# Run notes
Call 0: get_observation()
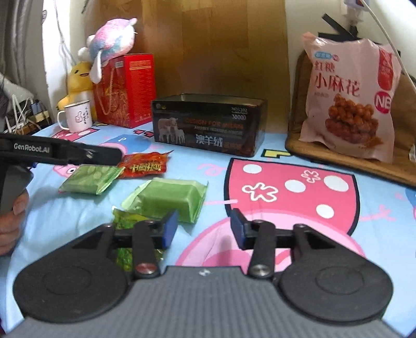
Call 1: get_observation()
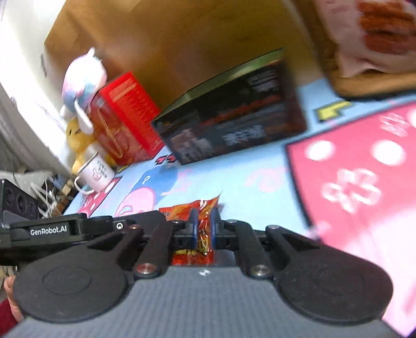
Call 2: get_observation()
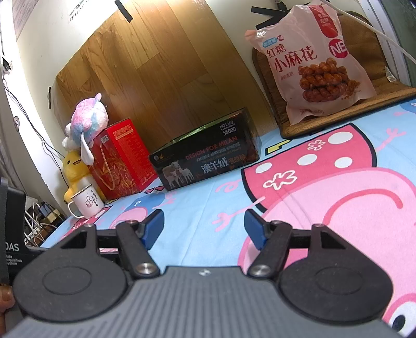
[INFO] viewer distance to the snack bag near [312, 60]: 288 mm
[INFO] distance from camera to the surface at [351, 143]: 199 mm
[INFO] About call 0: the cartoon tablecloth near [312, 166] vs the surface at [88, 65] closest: The cartoon tablecloth near [312, 166]
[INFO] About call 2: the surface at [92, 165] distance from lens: 540 mm
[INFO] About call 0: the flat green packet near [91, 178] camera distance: 230 mm
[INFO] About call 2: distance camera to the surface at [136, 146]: 524 mm
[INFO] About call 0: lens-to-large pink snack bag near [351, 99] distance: 257 mm
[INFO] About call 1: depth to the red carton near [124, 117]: 404 mm
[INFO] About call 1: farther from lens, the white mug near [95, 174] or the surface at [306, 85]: The white mug near [95, 174]
